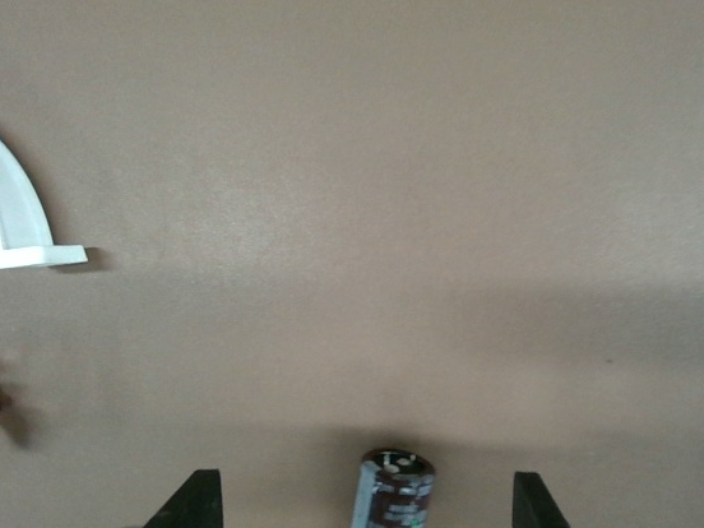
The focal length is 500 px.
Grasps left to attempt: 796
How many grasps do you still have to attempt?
796 grasps
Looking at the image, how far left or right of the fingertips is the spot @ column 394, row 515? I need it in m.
right: 0.009
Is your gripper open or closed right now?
It's open.
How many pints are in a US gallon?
8 pints
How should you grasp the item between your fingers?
Line the fingers up with its sides and close gently so it doesn't slip or get crushed.
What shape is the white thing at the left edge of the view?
It has a curved, arch-like edge rising from a straight, flat bar.
